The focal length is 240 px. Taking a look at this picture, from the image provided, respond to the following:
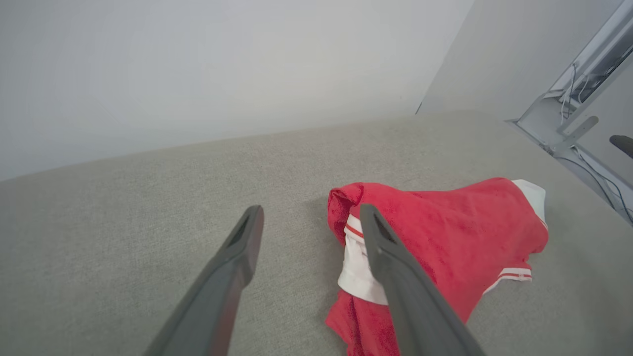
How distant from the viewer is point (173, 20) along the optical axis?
1.137 feet

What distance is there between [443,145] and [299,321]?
0.41 m

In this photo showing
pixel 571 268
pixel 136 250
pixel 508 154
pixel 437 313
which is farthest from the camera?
pixel 508 154

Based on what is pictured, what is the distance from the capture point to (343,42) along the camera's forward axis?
501 mm

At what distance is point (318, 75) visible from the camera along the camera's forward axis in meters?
0.53

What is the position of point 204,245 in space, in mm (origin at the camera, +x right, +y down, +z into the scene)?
(-121, 82, 264)

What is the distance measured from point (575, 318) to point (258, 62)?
612 mm

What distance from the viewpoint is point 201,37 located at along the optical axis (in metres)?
0.38

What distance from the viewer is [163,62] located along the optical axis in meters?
0.38

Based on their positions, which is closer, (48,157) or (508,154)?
(48,157)

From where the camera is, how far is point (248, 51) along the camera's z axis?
16.83 inches

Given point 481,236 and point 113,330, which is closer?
point 113,330

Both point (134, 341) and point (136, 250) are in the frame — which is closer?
point (134, 341)

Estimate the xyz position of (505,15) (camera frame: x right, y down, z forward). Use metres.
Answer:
(0.566, -0.463, 0.684)

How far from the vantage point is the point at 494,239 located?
0.850ft

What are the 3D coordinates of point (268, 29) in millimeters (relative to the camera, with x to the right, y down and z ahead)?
(-81, -247, 418)

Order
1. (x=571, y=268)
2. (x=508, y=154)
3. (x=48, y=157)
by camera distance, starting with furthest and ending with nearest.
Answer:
(x=508, y=154)
(x=48, y=157)
(x=571, y=268)

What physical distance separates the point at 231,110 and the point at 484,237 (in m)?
0.47

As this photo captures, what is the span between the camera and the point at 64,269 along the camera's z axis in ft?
0.75

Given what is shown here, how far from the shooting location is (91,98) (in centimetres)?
36.5

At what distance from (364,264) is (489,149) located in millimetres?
437

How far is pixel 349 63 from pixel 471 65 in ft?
1.70

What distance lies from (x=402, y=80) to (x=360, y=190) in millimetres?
521
